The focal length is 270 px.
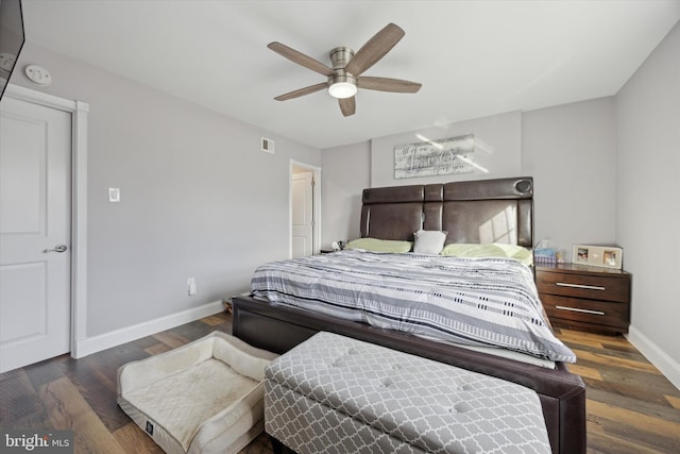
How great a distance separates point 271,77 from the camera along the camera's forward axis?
8.25 ft

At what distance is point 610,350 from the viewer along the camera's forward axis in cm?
232

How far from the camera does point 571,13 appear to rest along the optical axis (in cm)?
176

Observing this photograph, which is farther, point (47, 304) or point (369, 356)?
point (47, 304)

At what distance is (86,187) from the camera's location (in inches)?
90.2

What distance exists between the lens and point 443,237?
11.0 ft

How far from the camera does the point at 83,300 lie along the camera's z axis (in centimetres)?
228

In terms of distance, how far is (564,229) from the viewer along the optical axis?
315cm

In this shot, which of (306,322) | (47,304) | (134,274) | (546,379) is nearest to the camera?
(546,379)

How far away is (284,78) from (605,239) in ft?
12.5

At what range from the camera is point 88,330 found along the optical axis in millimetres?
2311

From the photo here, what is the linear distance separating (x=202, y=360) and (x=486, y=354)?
6.36 feet

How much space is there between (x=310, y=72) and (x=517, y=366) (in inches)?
101

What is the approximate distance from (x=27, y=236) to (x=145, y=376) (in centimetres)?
151

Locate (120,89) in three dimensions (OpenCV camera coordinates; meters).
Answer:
(-2.03, -1.27, 2.48)

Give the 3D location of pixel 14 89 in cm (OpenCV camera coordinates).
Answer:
(-237, -100, 196)

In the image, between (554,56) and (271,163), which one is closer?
(554,56)

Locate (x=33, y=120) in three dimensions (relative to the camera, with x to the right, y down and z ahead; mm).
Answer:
(-2389, -828, 2096)

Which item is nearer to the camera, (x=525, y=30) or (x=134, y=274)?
(x=525, y=30)

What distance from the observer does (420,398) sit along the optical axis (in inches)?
38.0

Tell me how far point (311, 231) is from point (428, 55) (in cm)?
343

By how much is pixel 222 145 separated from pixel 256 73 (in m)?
1.19

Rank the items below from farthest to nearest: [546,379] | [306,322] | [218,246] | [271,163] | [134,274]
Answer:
[271,163]
[218,246]
[134,274]
[306,322]
[546,379]
